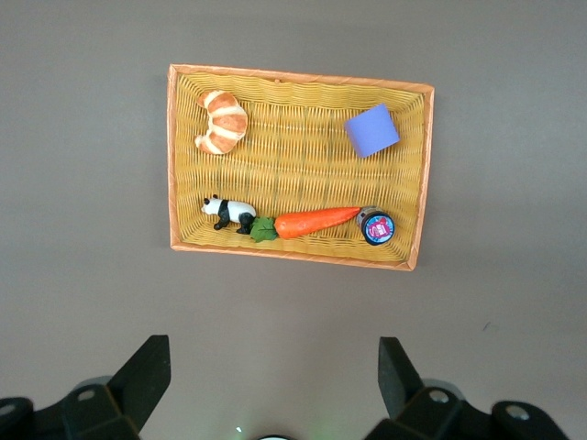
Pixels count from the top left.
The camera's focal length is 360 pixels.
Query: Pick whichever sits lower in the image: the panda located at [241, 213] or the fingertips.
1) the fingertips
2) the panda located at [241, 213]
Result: 1)
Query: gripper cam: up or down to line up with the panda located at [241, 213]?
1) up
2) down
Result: 1)
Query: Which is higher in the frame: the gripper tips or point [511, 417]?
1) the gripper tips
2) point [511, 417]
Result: 1)
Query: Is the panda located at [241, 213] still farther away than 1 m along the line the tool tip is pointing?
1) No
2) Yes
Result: 1)
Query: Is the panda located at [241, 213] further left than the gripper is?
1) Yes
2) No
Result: 1)
